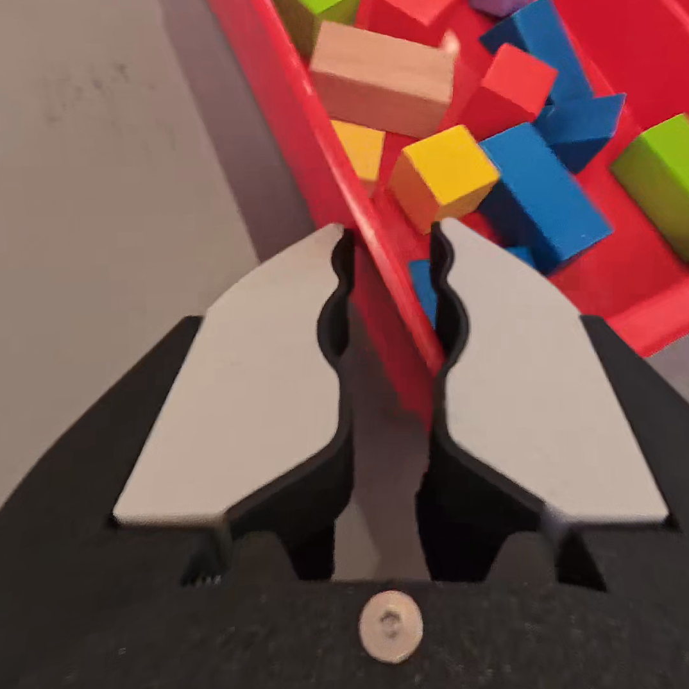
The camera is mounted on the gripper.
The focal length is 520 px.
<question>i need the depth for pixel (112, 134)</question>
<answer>8.6 in.</answer>
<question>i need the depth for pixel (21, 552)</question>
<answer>2.6 in.</answer>
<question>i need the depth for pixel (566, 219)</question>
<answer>7.7 in.</answer>
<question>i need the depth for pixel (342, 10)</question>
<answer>8.4 in.</answer>
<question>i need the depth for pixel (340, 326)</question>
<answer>4.1 in.</answer>
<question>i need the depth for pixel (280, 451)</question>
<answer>2.9 in.</answer>
